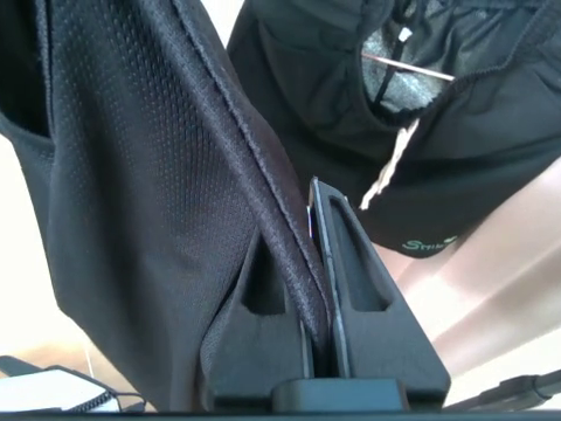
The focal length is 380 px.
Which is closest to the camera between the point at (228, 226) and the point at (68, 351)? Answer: the point at (228, 226)
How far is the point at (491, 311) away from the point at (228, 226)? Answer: around 828 millimeters
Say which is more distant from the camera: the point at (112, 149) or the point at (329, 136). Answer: the point at (329, 136)
